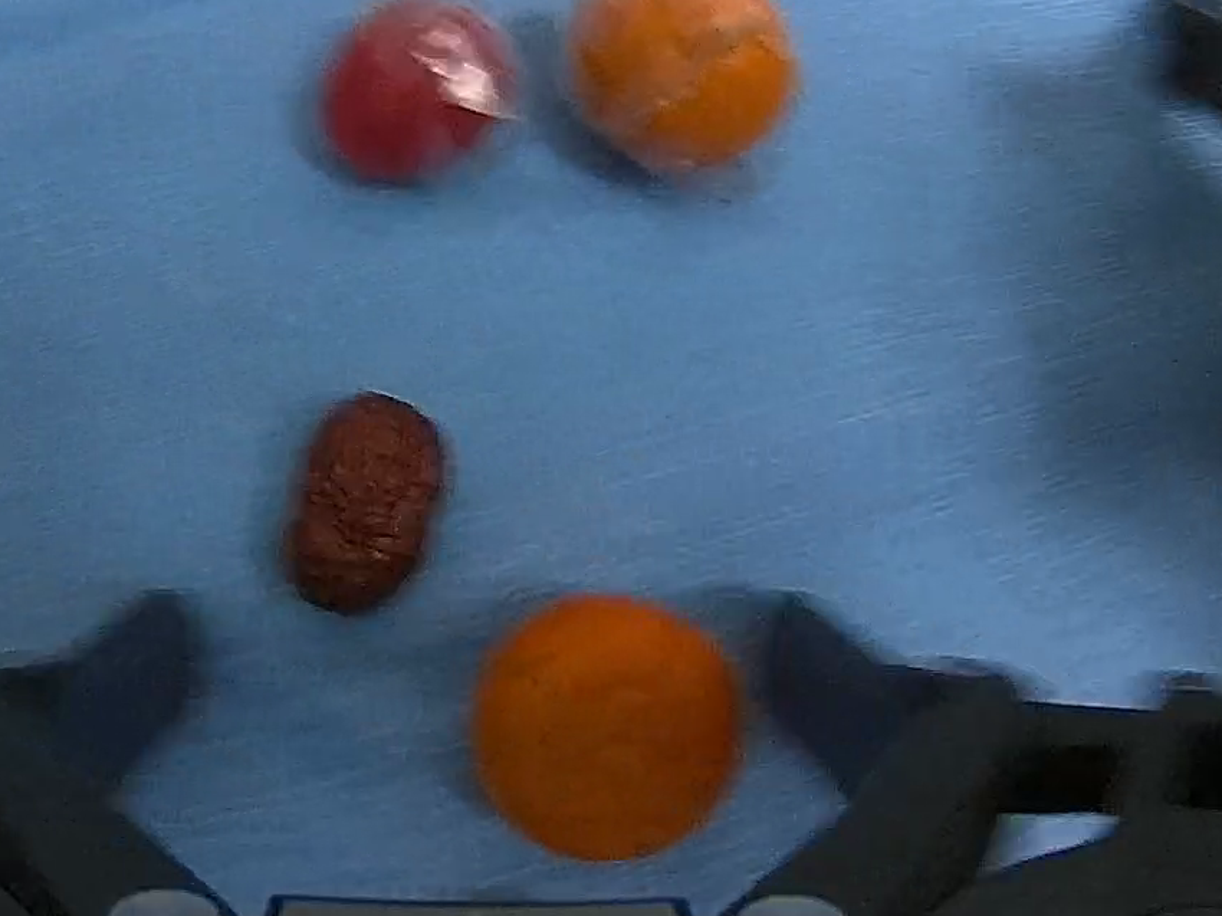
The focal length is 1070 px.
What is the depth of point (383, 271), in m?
0.17
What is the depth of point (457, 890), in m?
0.14
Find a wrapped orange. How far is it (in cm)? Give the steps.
Position in the image: (679, 62)
Endpoints: (573, 74), (793, 54)
Size in the image = sqrt((793 - 573)^2 + (74 - 54)^2) = 221 px
Real size: about 3.7 cm
Distance from the camera = focal length * real size / size in the image = 1070 * 3.7 / 221 = 17.9 cm
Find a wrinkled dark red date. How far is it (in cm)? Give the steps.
Position in the image: (363, 499)
Endpoints: (328, 610), (399, 400)
Size in the image = sqrt((399 - 328)^2 + (610 - 400)^2) = 222 px
Real size: about 3.2 cm
Distance from the camera = focal length * real size / size in the image = 1070 * 3.2 / 222 = 15.4 cm
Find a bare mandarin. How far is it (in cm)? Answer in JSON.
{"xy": [607, 726], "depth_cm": 13.2}
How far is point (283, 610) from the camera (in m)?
0.15
